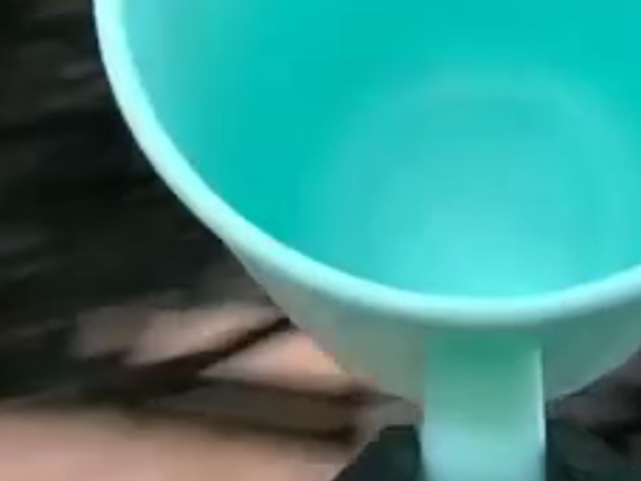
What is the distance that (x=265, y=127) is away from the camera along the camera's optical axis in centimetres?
15.2

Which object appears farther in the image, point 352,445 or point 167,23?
point 352,445

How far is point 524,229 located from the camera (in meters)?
0.169

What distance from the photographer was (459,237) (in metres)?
0.170

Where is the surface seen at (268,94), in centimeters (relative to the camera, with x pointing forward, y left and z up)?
(15.0, 0.8, 2.3)

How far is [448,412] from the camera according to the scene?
98 mm

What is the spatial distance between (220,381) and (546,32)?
29.76 inches

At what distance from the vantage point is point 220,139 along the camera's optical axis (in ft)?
0.435

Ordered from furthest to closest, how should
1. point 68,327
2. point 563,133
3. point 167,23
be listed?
point 68,327, point 563,133, point 167,23

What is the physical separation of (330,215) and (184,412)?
27.81 inches

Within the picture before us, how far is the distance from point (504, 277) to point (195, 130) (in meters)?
0.069

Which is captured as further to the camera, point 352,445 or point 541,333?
point 352,445

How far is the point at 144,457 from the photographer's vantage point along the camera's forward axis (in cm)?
80.9

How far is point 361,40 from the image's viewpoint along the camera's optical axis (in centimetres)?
16.4

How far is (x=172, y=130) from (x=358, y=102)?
7.0 centimetres

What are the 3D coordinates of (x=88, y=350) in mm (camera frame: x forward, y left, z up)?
(861, 215, -103)

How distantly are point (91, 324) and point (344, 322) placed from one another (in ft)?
2.598

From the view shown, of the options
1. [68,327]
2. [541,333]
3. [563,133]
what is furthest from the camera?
[68,327]

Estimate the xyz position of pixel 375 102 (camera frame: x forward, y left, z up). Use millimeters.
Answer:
(175, -11, 26)

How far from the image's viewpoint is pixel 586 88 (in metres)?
0.168

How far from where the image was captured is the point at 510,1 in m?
0.162

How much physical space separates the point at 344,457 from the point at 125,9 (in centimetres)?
78.2
